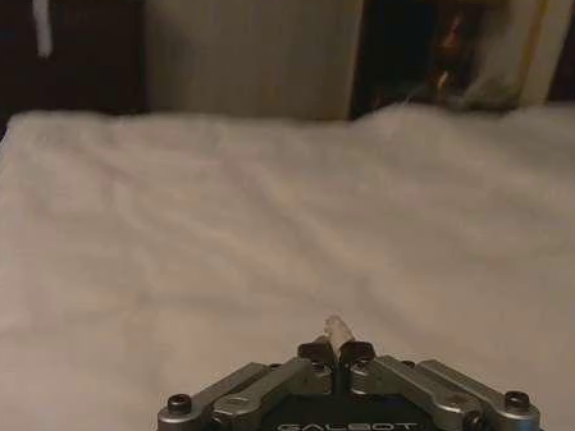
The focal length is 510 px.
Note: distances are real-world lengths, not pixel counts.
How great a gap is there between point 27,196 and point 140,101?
202.6 centimetres

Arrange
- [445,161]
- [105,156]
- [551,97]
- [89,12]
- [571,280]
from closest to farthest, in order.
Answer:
[571,280], [105,156], [445,161], [551,97], [89,12]

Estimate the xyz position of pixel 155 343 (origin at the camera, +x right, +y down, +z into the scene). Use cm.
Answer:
(-14.6, 14.2, 55.8)

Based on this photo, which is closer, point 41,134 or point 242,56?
point 41,134

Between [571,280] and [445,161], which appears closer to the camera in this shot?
[571,280]

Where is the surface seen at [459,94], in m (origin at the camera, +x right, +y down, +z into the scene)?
(0.816, -0.578, 2.386)

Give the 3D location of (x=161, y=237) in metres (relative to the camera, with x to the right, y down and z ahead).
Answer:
(-0.199, 0.035, 0.809)

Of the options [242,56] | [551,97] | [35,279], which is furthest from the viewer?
[242,56]

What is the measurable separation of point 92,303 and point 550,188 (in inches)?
37.98

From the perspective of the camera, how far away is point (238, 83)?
3.541 meters

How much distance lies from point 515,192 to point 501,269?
418 millimetres

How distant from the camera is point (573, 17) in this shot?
2060 millimetres

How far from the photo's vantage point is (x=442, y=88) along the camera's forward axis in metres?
2.520

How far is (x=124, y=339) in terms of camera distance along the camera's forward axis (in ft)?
1.838

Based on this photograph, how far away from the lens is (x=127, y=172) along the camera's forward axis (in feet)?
3.515

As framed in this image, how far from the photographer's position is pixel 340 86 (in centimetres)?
386.5

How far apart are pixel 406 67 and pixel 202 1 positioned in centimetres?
142.2

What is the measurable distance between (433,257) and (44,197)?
69.0cm

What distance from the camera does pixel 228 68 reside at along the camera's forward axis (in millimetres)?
3472

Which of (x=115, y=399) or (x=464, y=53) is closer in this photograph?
(x=115, y=399)

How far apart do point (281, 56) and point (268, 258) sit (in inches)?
120.39

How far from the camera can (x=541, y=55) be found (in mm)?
2303

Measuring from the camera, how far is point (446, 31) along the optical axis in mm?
2475
